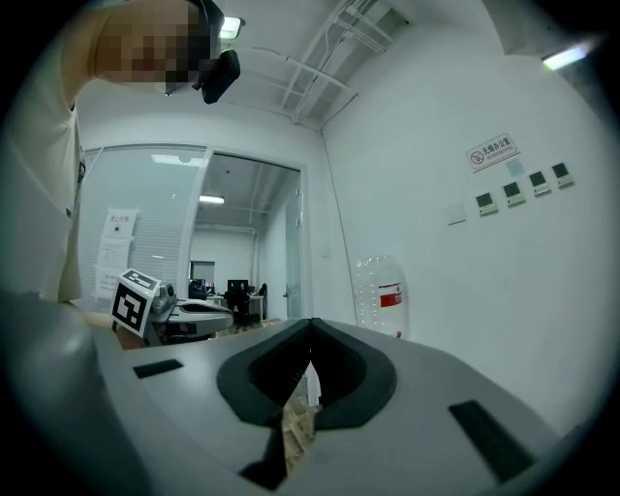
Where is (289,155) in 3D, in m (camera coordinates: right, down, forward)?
(-0.235, -0.986, 1.399)

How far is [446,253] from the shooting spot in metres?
0.551

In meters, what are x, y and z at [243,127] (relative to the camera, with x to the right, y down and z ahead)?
(-0.728, -1.302, 1.232)

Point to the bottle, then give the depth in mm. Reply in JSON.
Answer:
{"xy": [379, 290], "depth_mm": 637}

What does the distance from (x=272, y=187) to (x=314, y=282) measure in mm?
2859

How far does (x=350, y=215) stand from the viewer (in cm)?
116.3

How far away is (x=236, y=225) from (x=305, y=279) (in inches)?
163.26

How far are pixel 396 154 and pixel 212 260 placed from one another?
4848 millimetres

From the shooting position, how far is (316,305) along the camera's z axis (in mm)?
1204

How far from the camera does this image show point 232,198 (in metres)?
3.598

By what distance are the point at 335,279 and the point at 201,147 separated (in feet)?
5.708

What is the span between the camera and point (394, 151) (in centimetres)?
78.8

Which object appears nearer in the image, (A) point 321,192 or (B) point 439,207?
(B) point 439,207

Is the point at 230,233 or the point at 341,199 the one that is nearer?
the point at 341,199

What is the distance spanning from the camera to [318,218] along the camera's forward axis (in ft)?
4.552

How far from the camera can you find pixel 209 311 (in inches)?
8.62

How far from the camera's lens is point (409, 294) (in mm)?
704

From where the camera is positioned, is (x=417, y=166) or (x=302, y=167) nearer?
(x=417, y=166)
